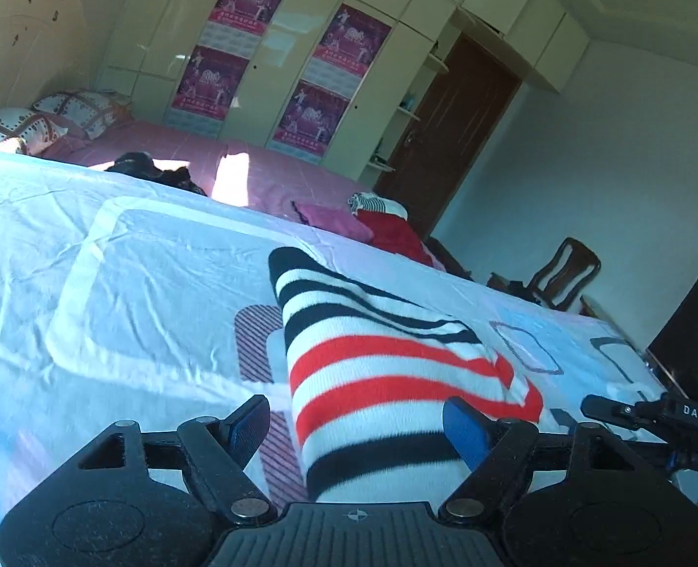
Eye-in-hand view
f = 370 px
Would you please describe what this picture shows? A folded striped knit item lies on a pale blue patterned sheet in front of a black gripper, with a pink-covered bed, cabinets with posters, a brown door and a wooden chair in the background.
hey which is further back, point (163, 123) or the chair located at (564, 274) chair located at (564, 274)
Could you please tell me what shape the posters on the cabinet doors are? Rectangular
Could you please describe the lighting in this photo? The room is somewhat dim, with bright patches of sunlight falling on the pink bed.
